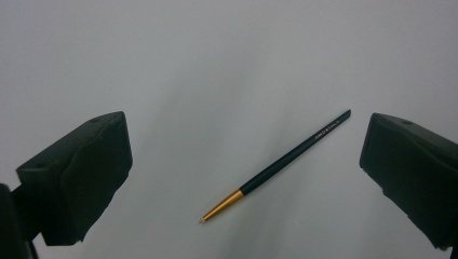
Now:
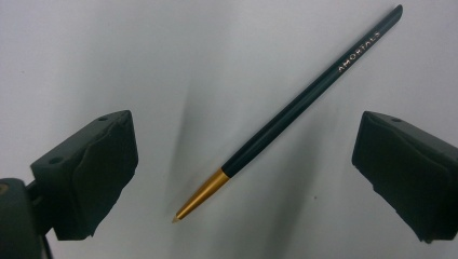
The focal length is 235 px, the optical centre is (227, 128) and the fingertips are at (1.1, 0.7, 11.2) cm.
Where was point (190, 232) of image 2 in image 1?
[210, 237]
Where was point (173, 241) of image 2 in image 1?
[195, 241]
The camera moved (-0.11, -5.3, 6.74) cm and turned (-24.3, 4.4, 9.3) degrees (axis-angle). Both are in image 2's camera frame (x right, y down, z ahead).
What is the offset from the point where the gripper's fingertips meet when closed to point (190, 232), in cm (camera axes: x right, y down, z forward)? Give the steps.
Same point in image 1: (210, 237)
Lens distortion: small
Corrected for the turn = (210, 237) rotated by (24.3, -4.4, -9.3) degrees = (203, 134)
Disparity in y = 134 - 232 = -98 px
Pixels from centre = 134 - 128 = 6 px
Depth = (focal length * move down - pixels from centre * move ahead) / disparity = (235 * (-5.3) - 6 * 6.74) / (-98) = (-1245.5 - 40.44) / (-98) = -1285.94 / (-98) = 13.1 cm
Right of the camera = (x - centre x) * depth / focal length = (190 - 227) * 13.1 / 235 = -2.1 cm
Down from the camera = (y - centre y) * depth / focal length = (232 - 128) * 13.1 / 235 = 5.8 cm
Offset = (right, down, depth) - fingertips = (-2.1, 5.8, 13.1) - (1.1, 0.7, 11.2) = (-3.2, 5.1, 1.9) cm
If I closed now, would that point be between the fingertips? no
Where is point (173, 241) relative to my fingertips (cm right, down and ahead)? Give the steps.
Same point in image 1: (195, 241)
Lens distortion: small
Corrected for the turn = (195, 241) rotated by (24.3, -4.4, -9.3) degrees = (190, 139)
Disparity in y = 139 - 241 = -102 px
Pixels from centre = 139 - 128 = 11 px
Depth = (focal length * move down - pixels from centre * move ahead) / disparity = (235 * (-5.3) - 11 * 6.74) / (-102) = (-1245.5 - 74.14) / (-102) = -1319.64 / (-102) = 12.9 cm
Right of the camera = (x - centre x) * depth / focal length = (173 - 227) * 12.9 / 235 = -3.0 cm
Down from the camera = (y - centre y) * depth / focal length = (241 - 128) * 12.9 / 235 = 6.2 cm
Offset = (right, down, depth) - fingertips = (-3.0, 6.2, 12.9) - (1.1, 0.7, 11.2) = (-4.1, 5.5, 1.7) cm
If I closed now, would that point be between the fingertips? no
